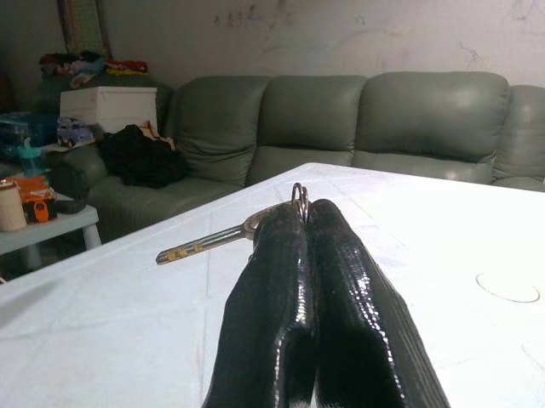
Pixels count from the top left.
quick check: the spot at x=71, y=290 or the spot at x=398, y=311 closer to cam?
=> The spot at x=398, y=311.
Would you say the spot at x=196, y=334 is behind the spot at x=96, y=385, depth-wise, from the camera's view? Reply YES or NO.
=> YES.
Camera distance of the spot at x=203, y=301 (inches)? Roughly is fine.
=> 11 inches.
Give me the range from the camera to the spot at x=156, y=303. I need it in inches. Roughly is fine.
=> 11 inches.
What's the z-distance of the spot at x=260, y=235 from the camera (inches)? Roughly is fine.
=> 3 inches.
